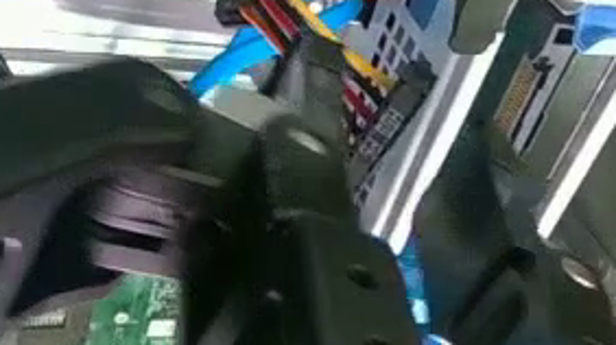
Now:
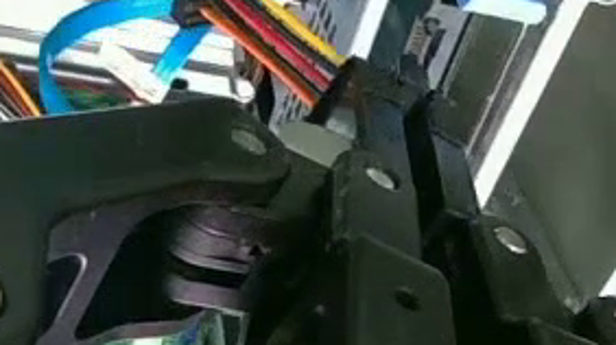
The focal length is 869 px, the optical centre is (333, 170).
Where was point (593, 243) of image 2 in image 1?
out of view
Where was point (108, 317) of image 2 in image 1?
on the gripper
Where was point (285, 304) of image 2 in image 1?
on the gripper
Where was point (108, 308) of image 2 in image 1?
on the gripper
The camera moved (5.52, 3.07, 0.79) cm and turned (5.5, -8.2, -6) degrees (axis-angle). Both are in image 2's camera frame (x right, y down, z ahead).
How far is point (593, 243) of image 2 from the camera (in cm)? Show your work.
Match in image 1: out of view, so can't triangulate
Depth by eye ≈ 26.1 cm
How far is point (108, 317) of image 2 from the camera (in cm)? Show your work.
Match in image 1: it moves with the camera, so can't triangulate
Depth by eye ≈ 10.7 cm
